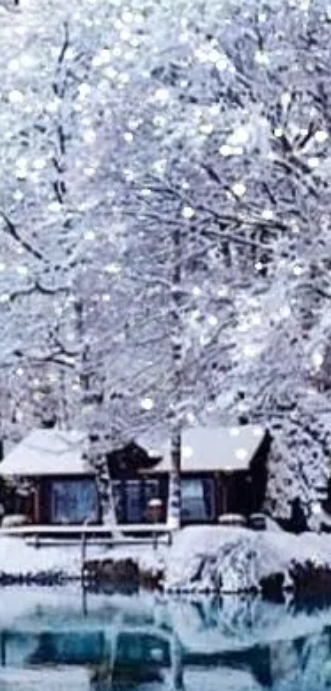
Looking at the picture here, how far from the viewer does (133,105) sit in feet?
93.8

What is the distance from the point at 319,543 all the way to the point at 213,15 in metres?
11.5

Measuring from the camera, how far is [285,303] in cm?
2563

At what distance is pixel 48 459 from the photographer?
107 ft

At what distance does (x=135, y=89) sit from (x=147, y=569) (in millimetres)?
10611

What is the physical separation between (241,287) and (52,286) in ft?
15.3

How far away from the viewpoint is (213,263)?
30756mm

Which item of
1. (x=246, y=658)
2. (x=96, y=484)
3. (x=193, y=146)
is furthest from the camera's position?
(x=96, y=484)

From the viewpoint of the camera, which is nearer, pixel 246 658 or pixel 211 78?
pixel 246 658

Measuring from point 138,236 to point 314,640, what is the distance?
11.9 meters

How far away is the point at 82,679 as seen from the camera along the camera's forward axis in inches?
695

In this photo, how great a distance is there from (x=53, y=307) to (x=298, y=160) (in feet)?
23.4

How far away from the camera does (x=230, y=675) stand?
698 inches

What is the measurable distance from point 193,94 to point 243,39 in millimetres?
1568

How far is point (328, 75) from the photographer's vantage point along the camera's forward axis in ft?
91.1

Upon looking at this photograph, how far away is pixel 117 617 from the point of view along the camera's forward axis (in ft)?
76.4

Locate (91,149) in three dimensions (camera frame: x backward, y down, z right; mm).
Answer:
(-28804, -4350, -1656)

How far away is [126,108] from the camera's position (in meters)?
28.6

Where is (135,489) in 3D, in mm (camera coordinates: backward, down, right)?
(-33299, 3806, -795)

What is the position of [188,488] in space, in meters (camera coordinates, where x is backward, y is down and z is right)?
(-32.68, 3.69, 0.60)

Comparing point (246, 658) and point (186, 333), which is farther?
point (186, 333)

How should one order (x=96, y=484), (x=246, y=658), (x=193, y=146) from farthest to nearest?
1. (x=96, y=484)
2. (x=193, y=146)
3. (x=246, y=658)

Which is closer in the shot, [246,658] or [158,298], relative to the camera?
[246,658]
